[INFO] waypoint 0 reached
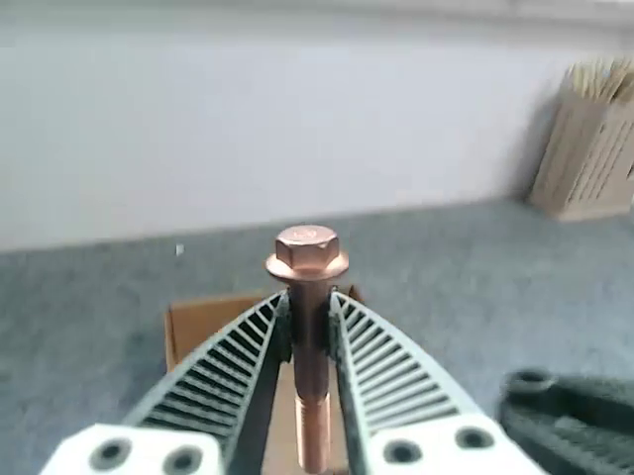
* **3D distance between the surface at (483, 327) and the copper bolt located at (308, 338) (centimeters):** 35.7
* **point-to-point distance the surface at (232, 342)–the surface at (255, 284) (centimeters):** 34.7
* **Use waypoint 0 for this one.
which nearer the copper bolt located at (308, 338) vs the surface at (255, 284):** copper bolt located at (308, 338)
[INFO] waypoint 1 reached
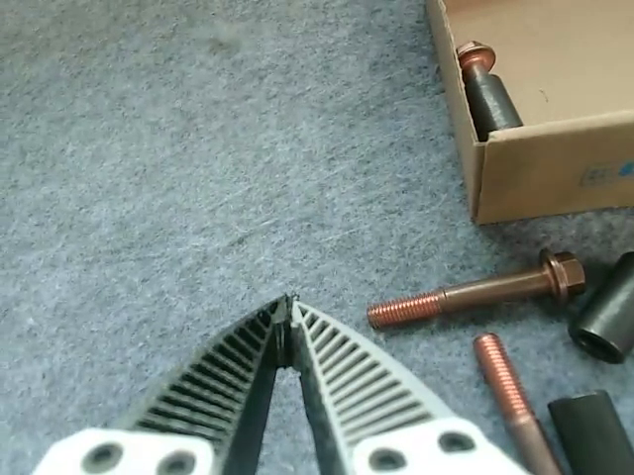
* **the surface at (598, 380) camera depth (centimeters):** 14.5
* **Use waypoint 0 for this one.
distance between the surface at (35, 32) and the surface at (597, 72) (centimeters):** 63.1
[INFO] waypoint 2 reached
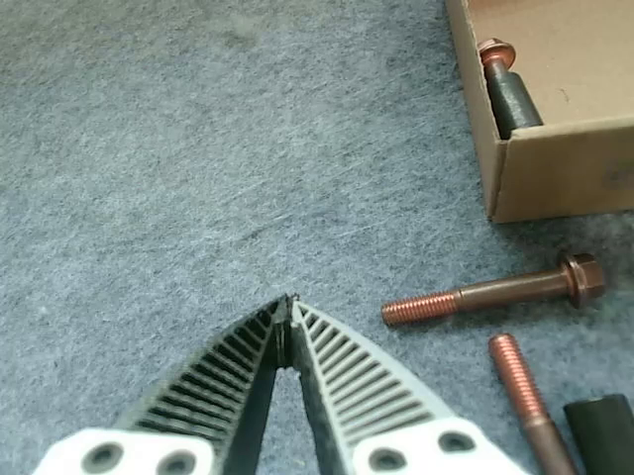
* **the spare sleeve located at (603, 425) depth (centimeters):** 12.8
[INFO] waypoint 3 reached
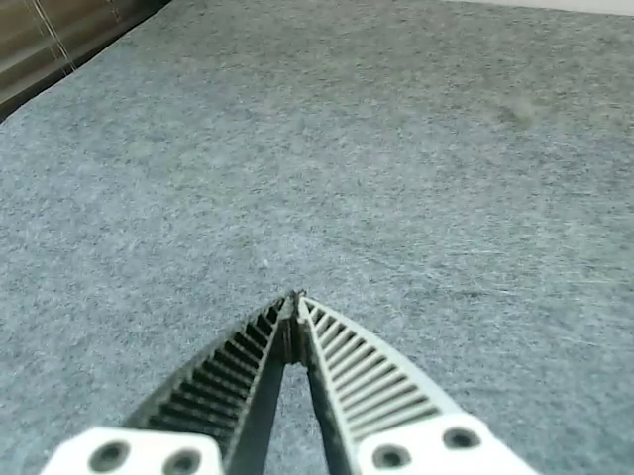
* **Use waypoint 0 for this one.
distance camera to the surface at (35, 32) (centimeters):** 36.4
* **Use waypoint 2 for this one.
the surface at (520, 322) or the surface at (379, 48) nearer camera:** surface at (520, 322)
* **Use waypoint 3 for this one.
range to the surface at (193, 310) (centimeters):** 24.2
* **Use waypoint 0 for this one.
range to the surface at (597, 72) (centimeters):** 57.8
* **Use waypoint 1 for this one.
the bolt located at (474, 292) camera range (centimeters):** 16.1
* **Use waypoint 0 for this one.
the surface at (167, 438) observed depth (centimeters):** 7.5
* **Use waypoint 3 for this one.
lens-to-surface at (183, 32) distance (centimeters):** 49.1
